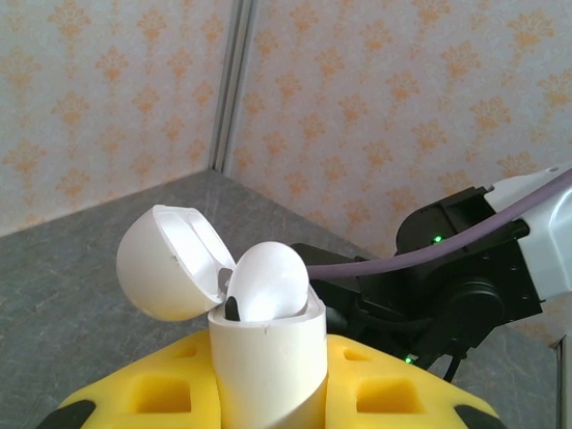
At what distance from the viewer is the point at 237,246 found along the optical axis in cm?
66.7

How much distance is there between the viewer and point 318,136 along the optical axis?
79.6cm

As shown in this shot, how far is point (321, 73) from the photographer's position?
0.753 metres

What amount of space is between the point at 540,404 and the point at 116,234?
0.623m

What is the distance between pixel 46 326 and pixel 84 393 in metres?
0.461

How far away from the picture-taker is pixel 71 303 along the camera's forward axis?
0.482 meters

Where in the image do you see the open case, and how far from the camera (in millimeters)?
(268, 372), 65 millimeters

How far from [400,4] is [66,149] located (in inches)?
22.46

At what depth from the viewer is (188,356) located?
3.06 inches

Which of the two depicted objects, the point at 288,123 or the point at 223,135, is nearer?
the point at 288,123

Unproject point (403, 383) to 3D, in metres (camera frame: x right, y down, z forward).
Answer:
(0.019, 0.028, 0.069)

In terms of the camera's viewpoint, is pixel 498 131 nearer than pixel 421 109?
Yes

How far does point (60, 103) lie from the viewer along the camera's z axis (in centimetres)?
57.2

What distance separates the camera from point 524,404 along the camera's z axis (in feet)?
1.711

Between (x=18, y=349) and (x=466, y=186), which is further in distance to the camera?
(x=466, y=186)

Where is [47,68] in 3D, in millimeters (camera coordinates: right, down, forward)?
(-324, -199, 533)

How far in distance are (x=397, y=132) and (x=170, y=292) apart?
0.697 meters

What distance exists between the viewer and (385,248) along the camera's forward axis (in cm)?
79.2
